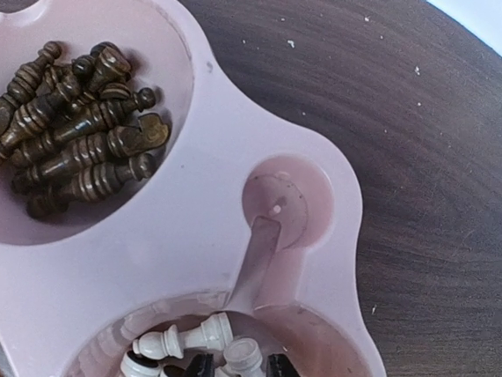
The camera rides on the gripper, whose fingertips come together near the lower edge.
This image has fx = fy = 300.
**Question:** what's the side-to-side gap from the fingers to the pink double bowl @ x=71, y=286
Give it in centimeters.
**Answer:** For the pink double bowl: 5.4 cm to the left.

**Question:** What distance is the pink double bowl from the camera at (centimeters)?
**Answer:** 8.3 cm.

